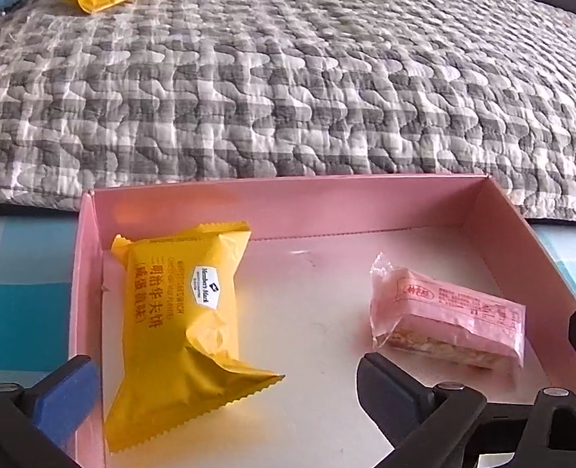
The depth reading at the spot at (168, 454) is 7.4 inches.
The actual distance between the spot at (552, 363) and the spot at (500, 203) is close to 4.1 inches.
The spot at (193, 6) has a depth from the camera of 16.4 inches.
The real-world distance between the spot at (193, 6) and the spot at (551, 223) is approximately 14.7 inches.
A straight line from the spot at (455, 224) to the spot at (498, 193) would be 1.6 inches long.
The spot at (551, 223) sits 14.0 inches from the camera.
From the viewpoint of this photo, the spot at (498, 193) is 11.4 inches away.
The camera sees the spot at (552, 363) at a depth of 9.5 inches.
